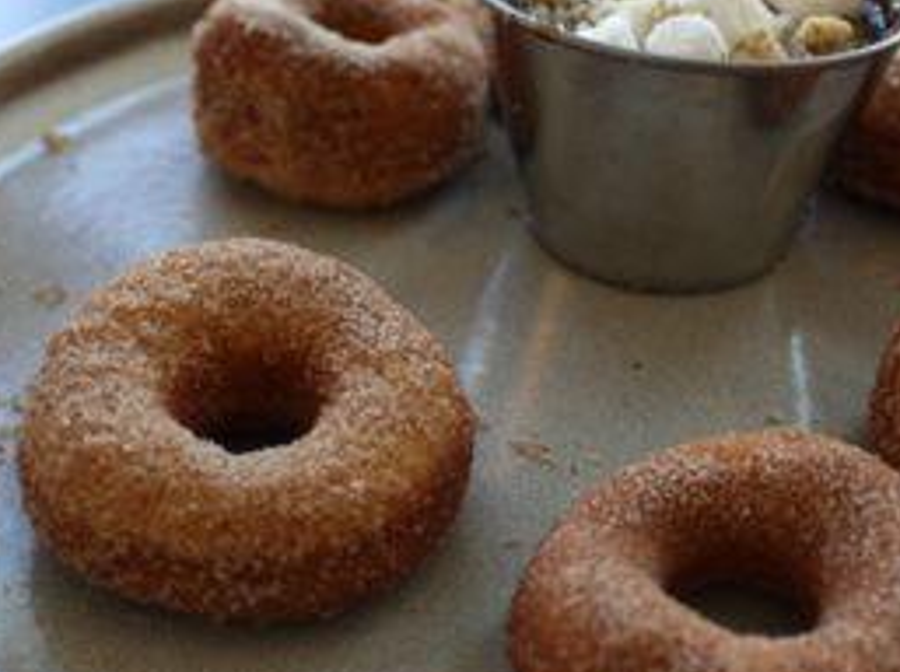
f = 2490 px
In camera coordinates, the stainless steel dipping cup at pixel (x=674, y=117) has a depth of 14.9 in.
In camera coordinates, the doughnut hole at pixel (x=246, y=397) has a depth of 14.2 in.
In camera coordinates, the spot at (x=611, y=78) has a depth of 14.9 in.
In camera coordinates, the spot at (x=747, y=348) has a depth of 15.1 in.
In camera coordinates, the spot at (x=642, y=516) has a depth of 12.8 in.
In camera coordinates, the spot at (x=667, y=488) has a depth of 13.0 in.
